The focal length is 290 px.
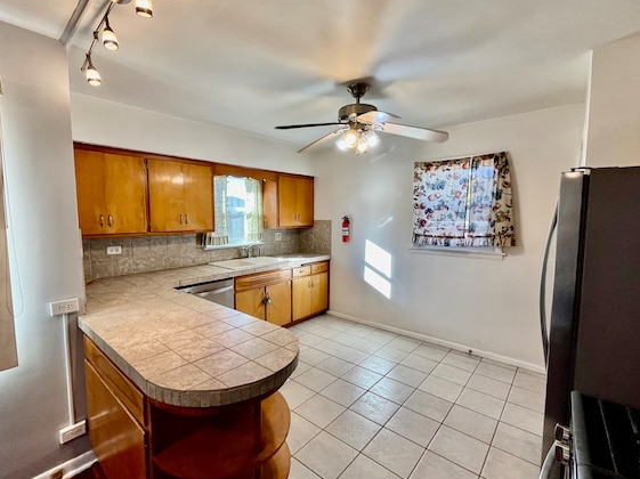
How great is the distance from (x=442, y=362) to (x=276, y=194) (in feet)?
9.24

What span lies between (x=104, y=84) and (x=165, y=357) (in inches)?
85.3

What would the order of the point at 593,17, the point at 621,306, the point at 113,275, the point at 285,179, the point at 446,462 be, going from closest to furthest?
the point at 621,306 < the point at 593,17 < the point at 446,462 < the point at 113,275 < the point at 285,179

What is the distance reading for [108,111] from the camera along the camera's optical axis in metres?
2.44

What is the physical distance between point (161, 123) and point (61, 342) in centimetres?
206

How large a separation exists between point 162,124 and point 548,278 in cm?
401

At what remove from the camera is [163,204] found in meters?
2.84

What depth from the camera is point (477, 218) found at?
10.2 ft

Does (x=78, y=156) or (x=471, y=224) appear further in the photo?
(x=471, y=224)

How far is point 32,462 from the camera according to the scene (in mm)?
1589

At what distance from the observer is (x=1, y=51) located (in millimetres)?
1417

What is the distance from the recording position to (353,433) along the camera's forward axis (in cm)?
209

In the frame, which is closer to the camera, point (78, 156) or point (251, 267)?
point (78, 156)

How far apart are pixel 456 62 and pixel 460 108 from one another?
96 cm

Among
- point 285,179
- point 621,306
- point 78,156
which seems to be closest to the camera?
point 621,306

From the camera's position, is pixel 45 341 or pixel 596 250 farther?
pixel 45 341

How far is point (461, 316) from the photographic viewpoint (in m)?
3.31

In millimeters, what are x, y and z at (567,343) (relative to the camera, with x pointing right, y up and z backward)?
(1091, -462, -1337)

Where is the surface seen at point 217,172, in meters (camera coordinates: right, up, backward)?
(-1.21, 0.78, -3.38)

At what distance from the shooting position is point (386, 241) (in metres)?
3.82

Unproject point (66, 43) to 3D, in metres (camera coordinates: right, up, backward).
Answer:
(-1.42, 1.10, -1.60)

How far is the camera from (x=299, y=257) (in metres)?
4.18

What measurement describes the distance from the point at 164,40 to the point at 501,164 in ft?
9.74
